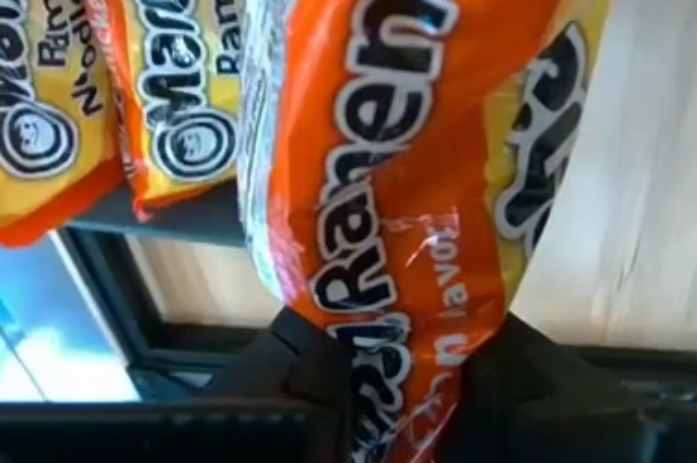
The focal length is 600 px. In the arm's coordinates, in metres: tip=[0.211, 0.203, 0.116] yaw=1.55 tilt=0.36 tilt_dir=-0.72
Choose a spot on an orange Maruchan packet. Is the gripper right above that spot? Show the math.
Orange Maruchan packet: pixel (408, 119)
Where the gripper would land: (391, 285)
Error right in the image ≈ 0.004 m
Error up in the image ≈ 0.049 m
Image right, in the arm's axes = (cos(yaw), sin(yaw)) = (cos(1.55), sin(1.55)) = (0.021, 1.000)
Image up, in the arm's axes = (-sin(yaw), cos(yaw)) = (-1.000, 0.021)
Move = error right * image right + error up * image up = 0.004 * (0.021, 1.000) + 0.049 * (-1.000, 0.021) = (-0.049, 0.005) m
New position = tip + move = (0.211, 0.203) + (-0.049, 0.005) = (0.162, 0.208) m
Distance to move = sqrt((-0.049)^2 + 0.005^2) = 0.049 m
Lined up (within 0.02 m)? 0.049 >= 0.02, so no
